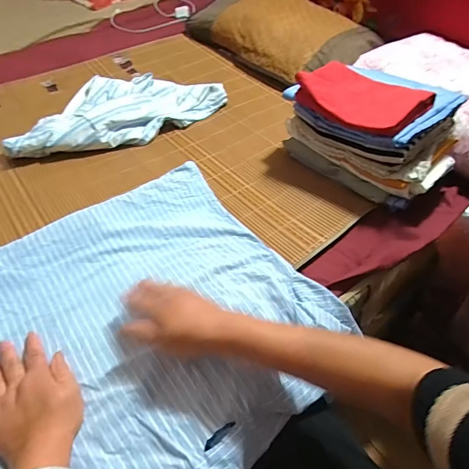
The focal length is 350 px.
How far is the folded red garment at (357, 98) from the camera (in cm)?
67.3
